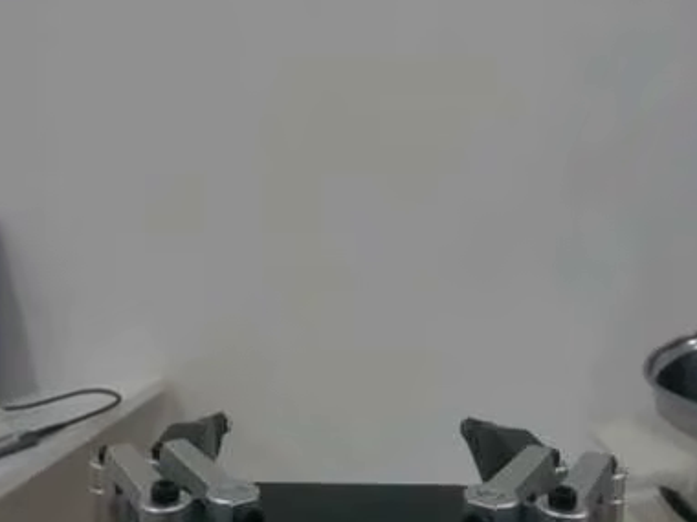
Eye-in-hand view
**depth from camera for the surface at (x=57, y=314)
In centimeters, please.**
roughly 79.3 cm

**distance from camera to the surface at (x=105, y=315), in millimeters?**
roughly 782 mm

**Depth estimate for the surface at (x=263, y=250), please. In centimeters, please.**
roughly 75.0 cm

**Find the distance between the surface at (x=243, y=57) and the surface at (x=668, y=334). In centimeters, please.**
roughly 59.6 cm

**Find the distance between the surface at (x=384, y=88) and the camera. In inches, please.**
roughly 28.7 in

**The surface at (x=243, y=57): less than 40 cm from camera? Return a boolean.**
false

